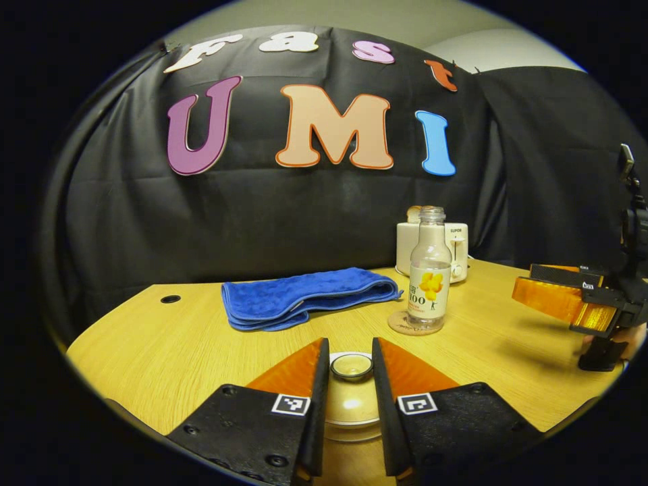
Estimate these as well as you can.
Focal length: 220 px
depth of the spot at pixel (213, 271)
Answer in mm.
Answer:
Around 568 mm.
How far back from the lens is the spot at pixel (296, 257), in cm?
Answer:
Around 60.0 cm.
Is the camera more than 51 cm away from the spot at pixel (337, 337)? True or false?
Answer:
False.
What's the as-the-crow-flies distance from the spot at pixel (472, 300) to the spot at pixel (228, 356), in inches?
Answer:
Around 17.1 in.
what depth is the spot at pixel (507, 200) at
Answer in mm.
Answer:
Around 670 mm.
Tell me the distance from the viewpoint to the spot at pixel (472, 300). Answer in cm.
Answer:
Around 33.6 cm.
